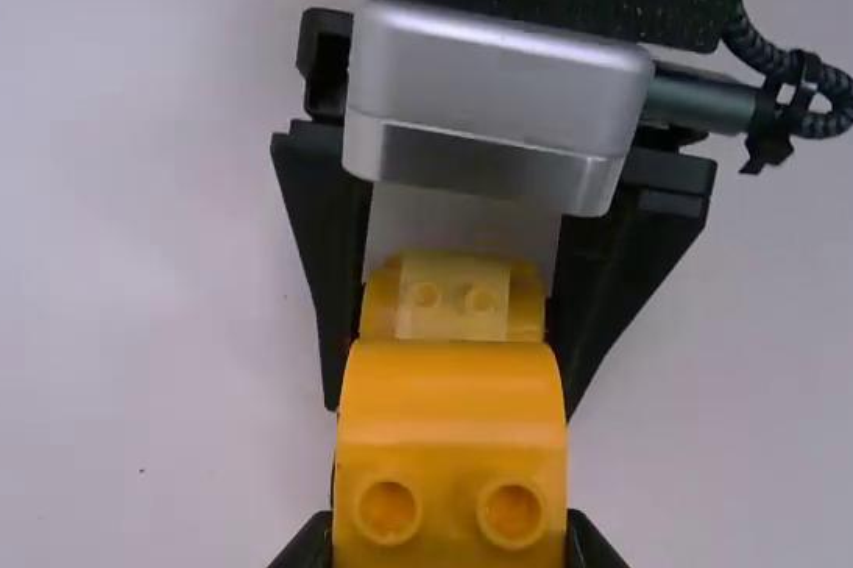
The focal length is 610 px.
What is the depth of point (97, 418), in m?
0.206
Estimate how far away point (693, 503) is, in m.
0.195
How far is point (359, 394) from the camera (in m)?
0.091
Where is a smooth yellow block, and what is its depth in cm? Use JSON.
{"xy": [449, 467], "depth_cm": 8.5}
